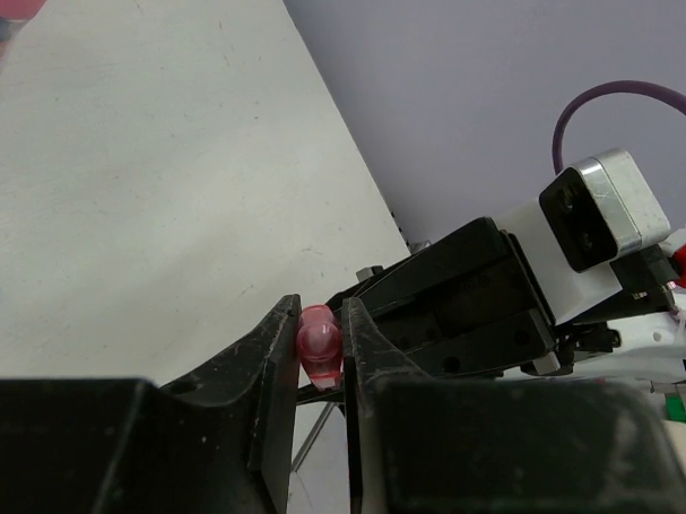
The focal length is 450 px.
Measured from the camera, point [583, 27] is 21.6 inches away.
The camera's distance to point [391, 88] is greater than its distance to point [33, 68] by 14.2 inches.
In camera coordinates, point [338, 26] has a depth of 26.0 inches.
From the look of it, point [27, 259] is 11.1 inches from the camera.
The camera is separated from point [197, 63] by 17.8 inches.
The camera sees point [76, 449] at a depth of 1.2 inches.
